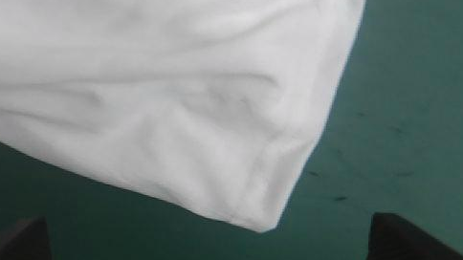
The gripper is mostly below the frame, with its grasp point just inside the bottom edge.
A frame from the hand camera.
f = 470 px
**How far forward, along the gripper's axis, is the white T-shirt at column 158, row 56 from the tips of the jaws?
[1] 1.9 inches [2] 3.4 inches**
[2] 3.4 inches

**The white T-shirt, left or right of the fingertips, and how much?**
left: 0.7 inches

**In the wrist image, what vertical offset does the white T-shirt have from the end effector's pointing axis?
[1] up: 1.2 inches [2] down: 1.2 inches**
[1] up: 1.2 inches

